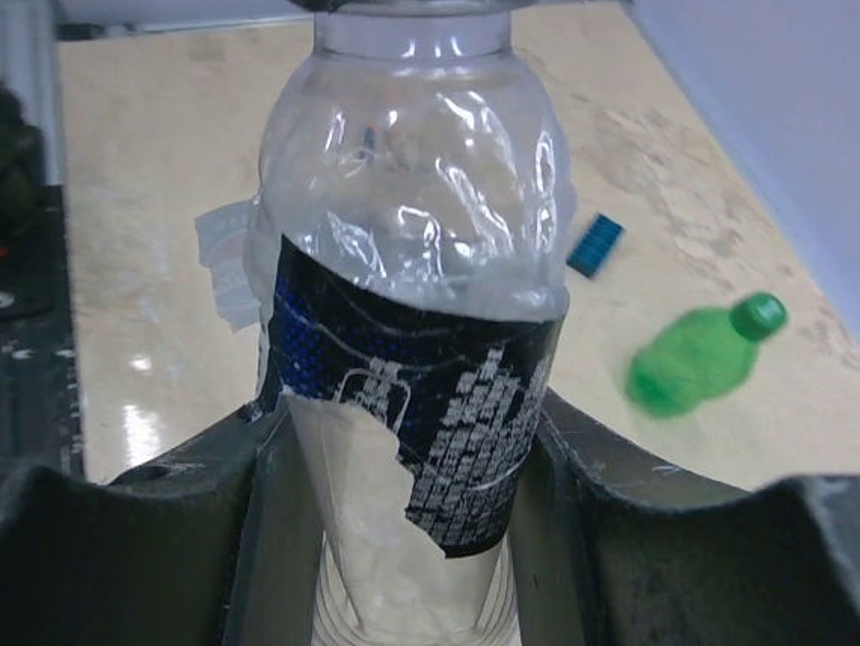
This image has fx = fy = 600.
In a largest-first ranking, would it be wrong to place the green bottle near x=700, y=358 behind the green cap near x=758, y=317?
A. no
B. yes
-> B. yes
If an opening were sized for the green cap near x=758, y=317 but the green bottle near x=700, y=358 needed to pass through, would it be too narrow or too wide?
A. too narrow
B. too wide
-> A. too narrow
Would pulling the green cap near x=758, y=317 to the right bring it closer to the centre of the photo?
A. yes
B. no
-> B. no
